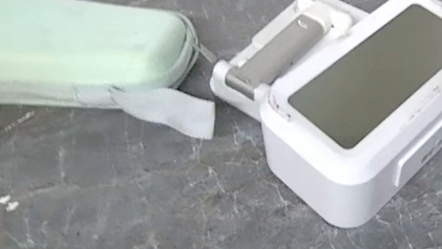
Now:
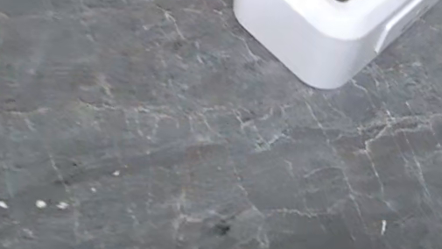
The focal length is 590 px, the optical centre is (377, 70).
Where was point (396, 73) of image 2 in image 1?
[419, 203]
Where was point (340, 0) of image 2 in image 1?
[346, 148]
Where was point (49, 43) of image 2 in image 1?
[112, 209]
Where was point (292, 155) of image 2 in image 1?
out of view
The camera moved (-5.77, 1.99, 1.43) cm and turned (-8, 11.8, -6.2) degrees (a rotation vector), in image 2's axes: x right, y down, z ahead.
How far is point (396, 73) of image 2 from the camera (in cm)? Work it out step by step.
Match in image 1: (419, 203)
Lens distortion: small, but non-square pixels can throw off triangulation
Estimated depth ≈ 30.4 cm
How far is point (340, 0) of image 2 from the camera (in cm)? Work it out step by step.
Match in image 1: (346, 148)
Lens distortion: small, but non-square pixels can throw off triangulation
Estimated depth ≈ 26.4 cm
